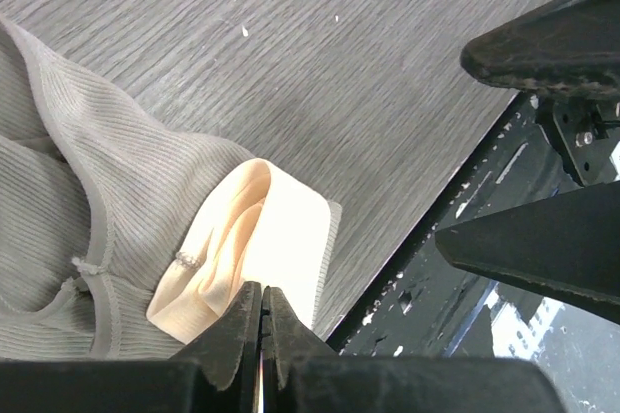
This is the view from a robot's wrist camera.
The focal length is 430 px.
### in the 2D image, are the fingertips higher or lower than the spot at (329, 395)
higher

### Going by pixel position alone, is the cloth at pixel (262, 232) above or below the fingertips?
above

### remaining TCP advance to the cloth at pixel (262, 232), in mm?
13 mm

